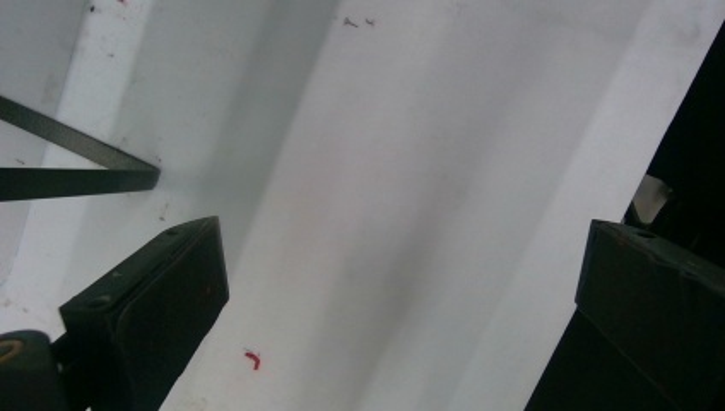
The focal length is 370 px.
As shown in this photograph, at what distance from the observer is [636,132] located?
194 mm

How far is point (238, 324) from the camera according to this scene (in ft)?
0.74

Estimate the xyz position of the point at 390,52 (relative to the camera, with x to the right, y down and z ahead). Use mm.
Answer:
(15, -83, 200)

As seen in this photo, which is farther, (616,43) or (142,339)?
(616,43)

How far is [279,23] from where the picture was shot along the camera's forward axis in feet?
0.67

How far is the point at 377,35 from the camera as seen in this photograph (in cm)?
20.0

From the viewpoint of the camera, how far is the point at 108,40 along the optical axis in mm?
214

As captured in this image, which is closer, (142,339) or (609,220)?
(142,339)

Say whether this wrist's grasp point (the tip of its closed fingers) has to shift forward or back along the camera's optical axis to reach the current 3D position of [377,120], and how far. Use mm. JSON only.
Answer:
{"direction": "forward", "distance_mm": 92}

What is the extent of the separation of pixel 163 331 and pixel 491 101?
0.18m

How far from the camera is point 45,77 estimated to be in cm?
22.0

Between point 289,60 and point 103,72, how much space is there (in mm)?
112

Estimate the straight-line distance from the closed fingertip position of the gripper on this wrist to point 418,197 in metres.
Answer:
0.10

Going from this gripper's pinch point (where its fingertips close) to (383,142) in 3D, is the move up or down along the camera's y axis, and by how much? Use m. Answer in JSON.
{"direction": "up", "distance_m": 0.042}

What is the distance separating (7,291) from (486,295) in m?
0.30

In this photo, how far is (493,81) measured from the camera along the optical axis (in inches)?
7.73

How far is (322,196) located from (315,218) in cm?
1.4

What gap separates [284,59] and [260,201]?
81mm

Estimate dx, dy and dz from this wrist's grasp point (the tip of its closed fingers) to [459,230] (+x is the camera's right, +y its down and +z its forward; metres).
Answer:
(0.044, 0.006, 0.095)

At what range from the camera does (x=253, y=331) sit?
226 millimetres

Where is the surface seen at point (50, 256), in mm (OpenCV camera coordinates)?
(-197, 32, 232)

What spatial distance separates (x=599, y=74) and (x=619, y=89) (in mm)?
14

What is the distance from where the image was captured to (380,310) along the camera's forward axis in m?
0.22

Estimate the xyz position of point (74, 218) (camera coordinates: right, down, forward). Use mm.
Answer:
(-179, 8, 228)
